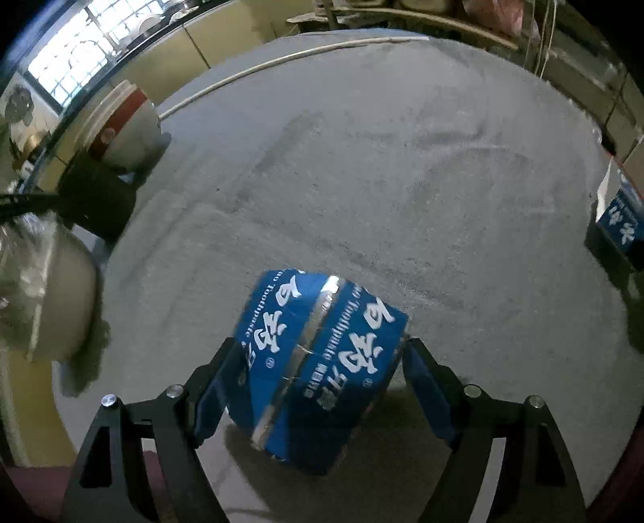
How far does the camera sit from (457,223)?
0.460ft

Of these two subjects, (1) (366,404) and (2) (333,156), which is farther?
(2) (333,156)

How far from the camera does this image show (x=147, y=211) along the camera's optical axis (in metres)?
0.212

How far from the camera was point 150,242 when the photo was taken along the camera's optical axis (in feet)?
0.642

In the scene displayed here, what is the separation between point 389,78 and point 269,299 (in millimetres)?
266

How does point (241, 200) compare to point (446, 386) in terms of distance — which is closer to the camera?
point (446, 386)

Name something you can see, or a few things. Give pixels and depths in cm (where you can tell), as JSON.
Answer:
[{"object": "grey tabletop", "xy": [382, 169], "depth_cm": 16.4}, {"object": "red band", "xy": [119, 119]}, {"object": "plastic-covered white bowl", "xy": [52, 290]}]

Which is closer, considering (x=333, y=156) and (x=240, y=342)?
(x=240, y=342)

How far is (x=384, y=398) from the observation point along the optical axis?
120mm

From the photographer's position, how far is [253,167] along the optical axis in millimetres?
191

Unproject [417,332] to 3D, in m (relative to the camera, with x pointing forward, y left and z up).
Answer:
(0.127, -0.053, -0.031)

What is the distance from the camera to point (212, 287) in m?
0.163

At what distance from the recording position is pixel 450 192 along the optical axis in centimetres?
14.7

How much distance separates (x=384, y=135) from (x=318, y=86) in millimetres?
120

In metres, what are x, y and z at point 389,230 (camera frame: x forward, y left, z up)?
(0.148, -0.042, 0.028)

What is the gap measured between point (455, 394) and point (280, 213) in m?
0.151

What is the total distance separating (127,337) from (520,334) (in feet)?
1.000

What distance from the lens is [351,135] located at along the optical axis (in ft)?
0.592
